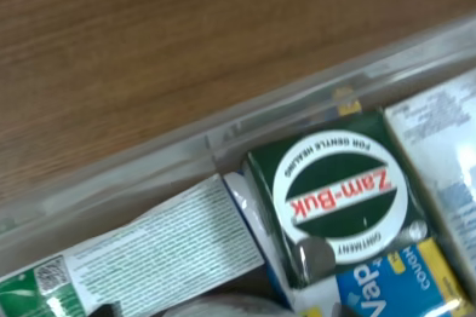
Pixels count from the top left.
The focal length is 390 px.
Input: 1 inch: is the green Zam-Buk box at (x=342, y=214) wider than that?
Output: yes
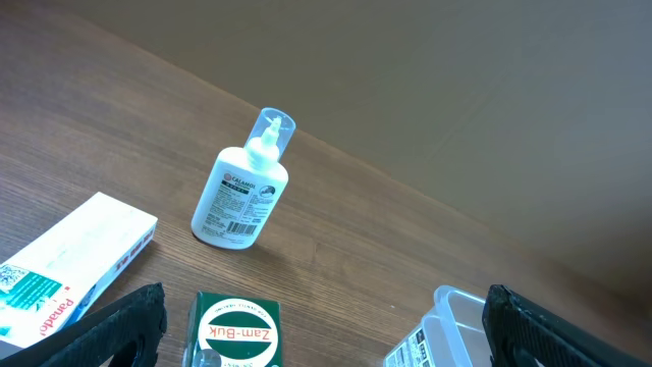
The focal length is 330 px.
Input: 3 inches: is the label at (x=246, y=199) wider than that?
Output: no
